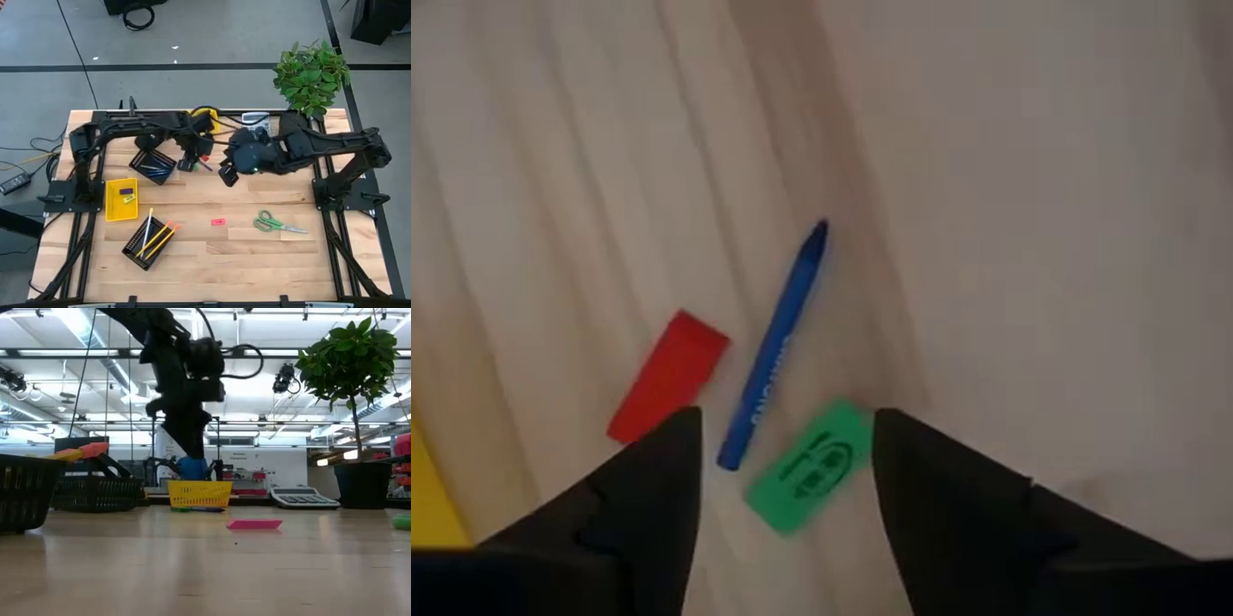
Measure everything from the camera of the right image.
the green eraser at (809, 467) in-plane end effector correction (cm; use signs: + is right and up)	(+1.1, -5.4)
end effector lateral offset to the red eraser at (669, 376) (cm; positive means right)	-3.6
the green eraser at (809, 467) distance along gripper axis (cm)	7.6
